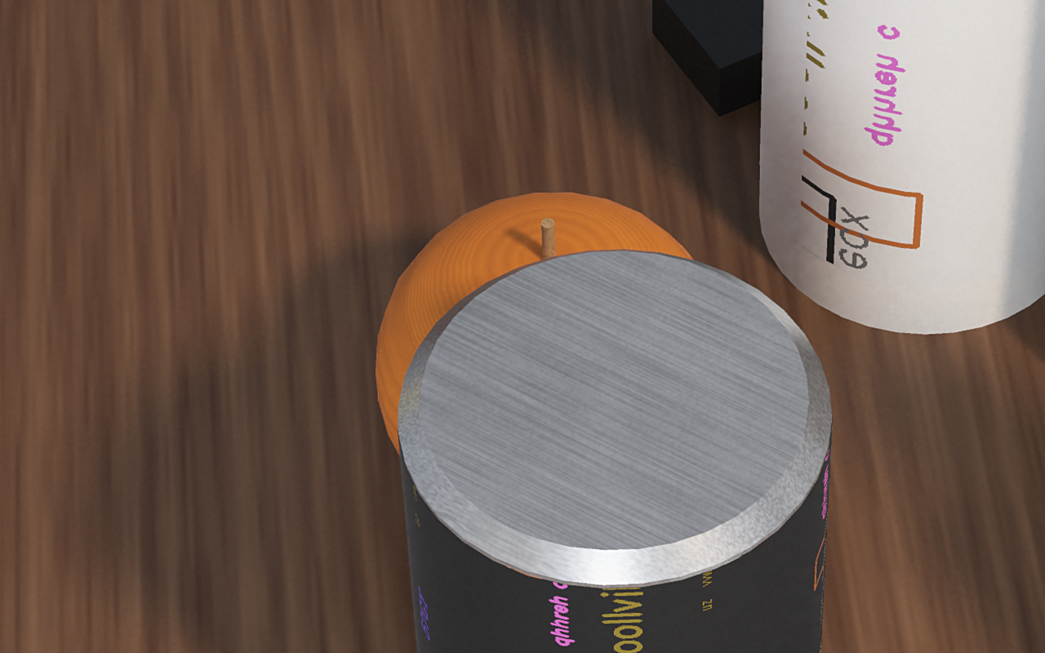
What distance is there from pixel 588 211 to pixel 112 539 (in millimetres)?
119

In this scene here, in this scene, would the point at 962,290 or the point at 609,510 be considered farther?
the point at 962,290

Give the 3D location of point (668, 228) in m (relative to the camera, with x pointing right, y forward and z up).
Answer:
(0.031, 0.816, 0.021)

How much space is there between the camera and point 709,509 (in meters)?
0.627

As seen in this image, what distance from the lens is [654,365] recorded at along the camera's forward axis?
64.7cm

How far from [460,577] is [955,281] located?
18.2 cm

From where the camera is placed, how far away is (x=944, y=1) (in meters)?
0.721

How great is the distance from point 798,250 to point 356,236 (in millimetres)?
97

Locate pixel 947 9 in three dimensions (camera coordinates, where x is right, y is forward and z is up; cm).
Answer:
(8.1, 72.2, 6.0)

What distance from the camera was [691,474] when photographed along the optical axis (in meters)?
0.632

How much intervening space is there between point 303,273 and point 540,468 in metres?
0.187

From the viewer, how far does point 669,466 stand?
633 mm

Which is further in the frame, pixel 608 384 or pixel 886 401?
pixel 886 401

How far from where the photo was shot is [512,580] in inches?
24.76

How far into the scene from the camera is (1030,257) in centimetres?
78.6

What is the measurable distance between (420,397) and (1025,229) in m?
0.182

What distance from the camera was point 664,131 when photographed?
32.88 inches

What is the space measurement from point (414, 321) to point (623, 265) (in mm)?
78

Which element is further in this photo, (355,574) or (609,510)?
(355,574)

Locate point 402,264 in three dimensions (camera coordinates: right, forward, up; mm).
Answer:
(-26, 812, 13)

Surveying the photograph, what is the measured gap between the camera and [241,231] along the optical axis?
32.26 inches
